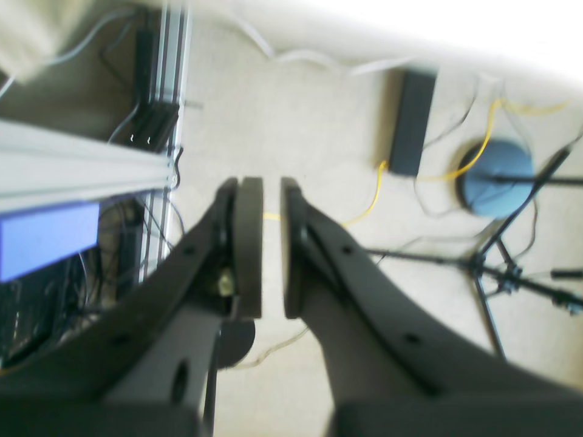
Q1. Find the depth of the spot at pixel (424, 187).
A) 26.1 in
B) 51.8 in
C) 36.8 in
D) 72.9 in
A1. C) 36.8 in

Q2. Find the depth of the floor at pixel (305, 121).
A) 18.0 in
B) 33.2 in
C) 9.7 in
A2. B) 33.2 in

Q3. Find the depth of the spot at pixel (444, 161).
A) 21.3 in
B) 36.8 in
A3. B) 36.8 in

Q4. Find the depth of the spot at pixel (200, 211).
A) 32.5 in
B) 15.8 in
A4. A) 32.5 in

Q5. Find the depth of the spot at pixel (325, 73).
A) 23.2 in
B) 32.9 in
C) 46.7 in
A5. B) 32.9 in

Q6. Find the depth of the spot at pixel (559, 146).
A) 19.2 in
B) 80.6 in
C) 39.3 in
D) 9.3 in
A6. C) 39.3 in

